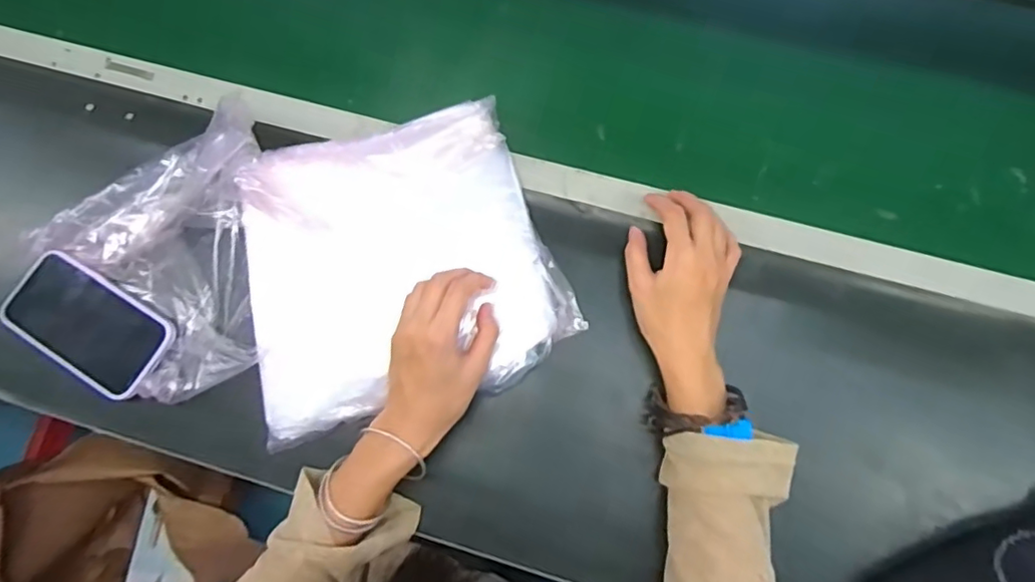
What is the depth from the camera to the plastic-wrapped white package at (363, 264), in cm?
50.4
